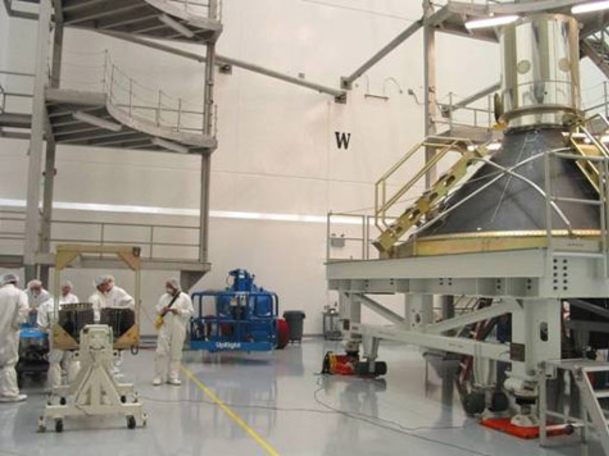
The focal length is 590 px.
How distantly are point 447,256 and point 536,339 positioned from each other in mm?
1391

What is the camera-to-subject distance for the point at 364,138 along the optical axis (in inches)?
648

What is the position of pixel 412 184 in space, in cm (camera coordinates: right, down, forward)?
(149, -60, 816)

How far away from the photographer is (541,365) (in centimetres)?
550

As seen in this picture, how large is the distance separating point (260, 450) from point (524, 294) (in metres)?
2.90

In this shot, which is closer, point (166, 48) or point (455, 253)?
point (455, 253)

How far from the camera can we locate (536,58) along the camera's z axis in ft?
24.6

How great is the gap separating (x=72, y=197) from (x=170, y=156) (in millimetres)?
2449

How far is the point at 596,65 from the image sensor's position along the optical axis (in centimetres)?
1266

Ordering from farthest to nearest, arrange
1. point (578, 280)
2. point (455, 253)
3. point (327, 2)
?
point (327, 2)
point (455, 253)
point (578, 280)

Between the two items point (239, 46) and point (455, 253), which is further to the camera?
point (239, 46)

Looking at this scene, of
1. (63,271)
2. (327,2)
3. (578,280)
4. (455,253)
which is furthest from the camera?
(327,2)

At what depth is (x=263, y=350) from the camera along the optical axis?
11.0 meters

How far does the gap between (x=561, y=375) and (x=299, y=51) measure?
10.9 metres

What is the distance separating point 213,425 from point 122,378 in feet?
10.4

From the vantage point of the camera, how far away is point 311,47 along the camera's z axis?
53.0 feet

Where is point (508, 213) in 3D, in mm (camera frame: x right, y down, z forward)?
(2365, -166, 6839)

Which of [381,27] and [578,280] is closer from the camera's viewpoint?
[578,280]

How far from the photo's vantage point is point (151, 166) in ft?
46.7

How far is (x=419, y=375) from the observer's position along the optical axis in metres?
9.62

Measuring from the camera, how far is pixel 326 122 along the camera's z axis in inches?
635

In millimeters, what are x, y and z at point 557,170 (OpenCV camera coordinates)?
(3034, -695, 7070)

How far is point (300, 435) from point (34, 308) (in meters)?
5.09
